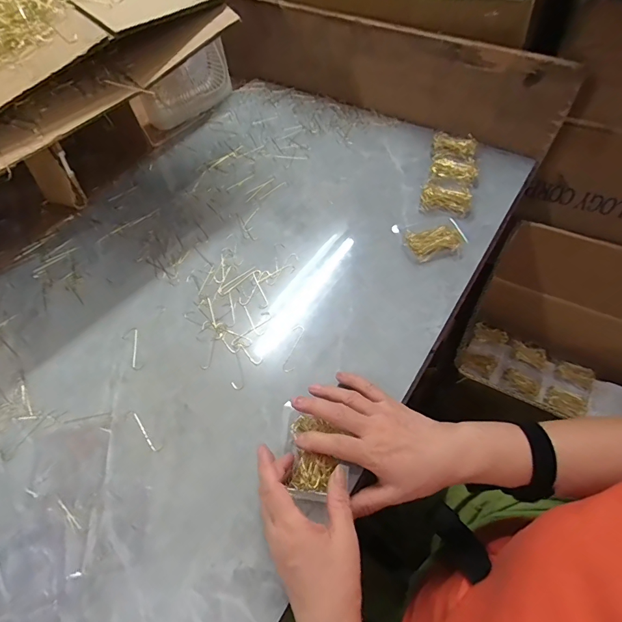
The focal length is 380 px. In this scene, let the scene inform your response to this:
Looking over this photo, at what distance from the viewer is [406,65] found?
69.1cm

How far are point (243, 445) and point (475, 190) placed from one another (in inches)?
20.30

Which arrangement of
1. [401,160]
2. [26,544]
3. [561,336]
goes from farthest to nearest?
1. [561,336]
2. [401,160]
3. [26,544]

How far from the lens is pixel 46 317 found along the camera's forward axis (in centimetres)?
52.0

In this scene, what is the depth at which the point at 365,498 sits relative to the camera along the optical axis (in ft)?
1.19

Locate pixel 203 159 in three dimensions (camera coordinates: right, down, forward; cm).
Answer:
(-19.8, -27.8, 70.3)

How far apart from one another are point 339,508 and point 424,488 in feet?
0.28

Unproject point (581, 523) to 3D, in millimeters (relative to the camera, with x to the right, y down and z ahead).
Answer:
(186, 146, 263)

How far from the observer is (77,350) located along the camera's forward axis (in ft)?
1.60

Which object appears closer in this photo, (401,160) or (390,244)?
(390,244)

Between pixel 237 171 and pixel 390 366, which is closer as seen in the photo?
pixel 390 366

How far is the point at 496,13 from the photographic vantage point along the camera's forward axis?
57.4 cm

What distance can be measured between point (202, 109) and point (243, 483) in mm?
741

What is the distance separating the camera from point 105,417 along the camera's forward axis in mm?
433

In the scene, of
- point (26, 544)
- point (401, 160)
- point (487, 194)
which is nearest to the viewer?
point (26, 544)

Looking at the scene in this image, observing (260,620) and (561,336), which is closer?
(260,620)

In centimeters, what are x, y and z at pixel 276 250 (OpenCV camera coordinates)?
(-5.1, -8.9, 56.1)

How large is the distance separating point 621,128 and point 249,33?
28.25 inches

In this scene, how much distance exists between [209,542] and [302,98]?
809 millimetres

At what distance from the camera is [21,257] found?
58.7 centimetres

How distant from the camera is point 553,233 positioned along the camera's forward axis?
65.2 centimetres

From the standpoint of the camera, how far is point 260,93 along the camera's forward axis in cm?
82.9

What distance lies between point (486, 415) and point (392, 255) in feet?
0.84
